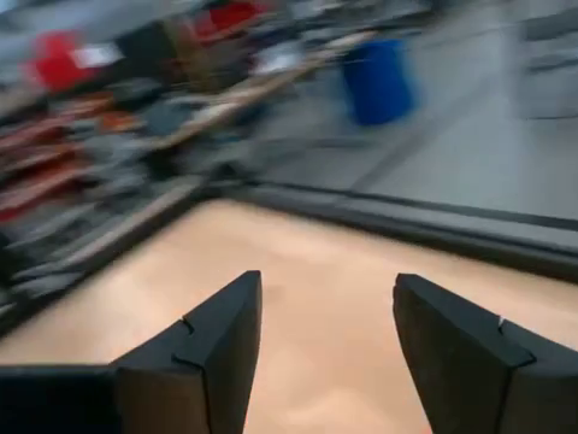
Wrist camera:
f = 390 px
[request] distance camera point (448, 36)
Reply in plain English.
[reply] Point (448, 36) appears at a camera distance of 438.5cm.
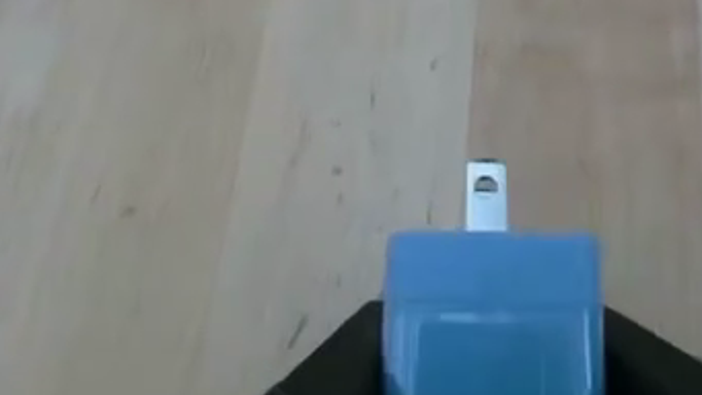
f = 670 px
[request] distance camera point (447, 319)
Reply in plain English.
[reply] Point (447, 319) appears at a camera distance of 8.2cm.
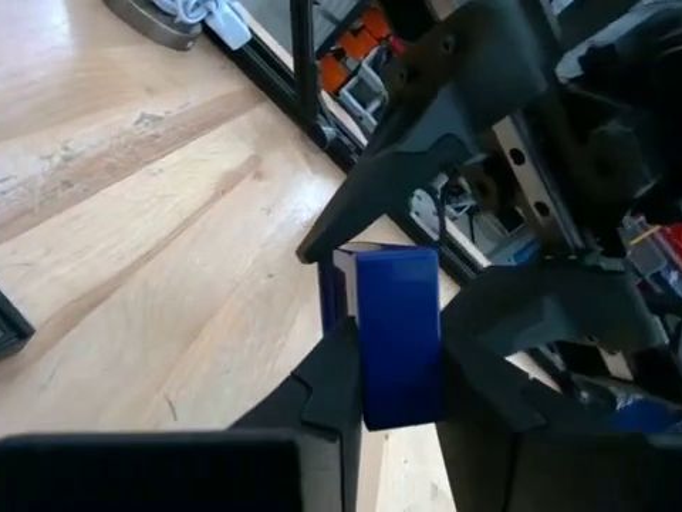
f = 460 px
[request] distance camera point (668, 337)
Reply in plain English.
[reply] Point (668, 337) appears at a camera distance of 14.2cm.
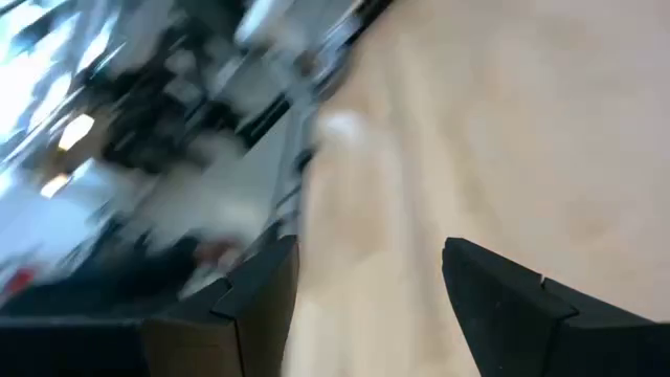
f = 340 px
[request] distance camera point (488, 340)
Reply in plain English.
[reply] Point (488, 340) appears at a camera distance of 7.9cm.
